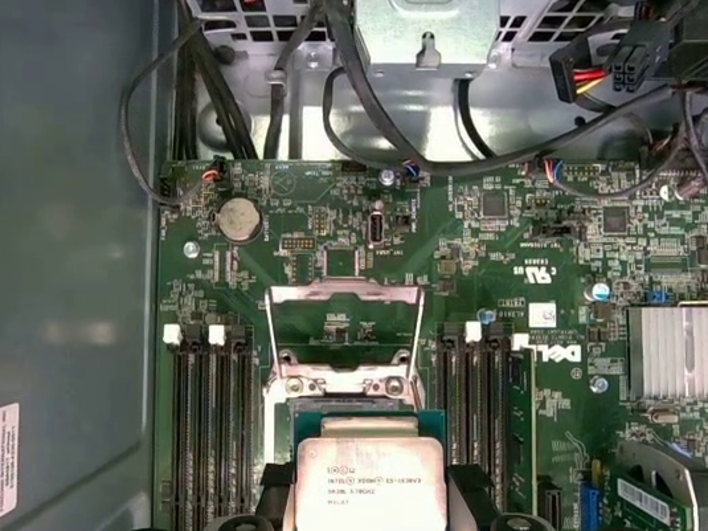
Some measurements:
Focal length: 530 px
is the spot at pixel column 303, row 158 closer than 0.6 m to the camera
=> yes
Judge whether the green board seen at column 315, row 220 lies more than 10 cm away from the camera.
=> yes
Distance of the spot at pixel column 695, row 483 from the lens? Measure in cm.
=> Roughly 18.0 cm.
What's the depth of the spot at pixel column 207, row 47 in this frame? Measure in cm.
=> Somewhere near 26.4 cm.
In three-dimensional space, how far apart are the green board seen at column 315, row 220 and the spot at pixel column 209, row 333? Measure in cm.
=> About 7.3 cm, straight-line.
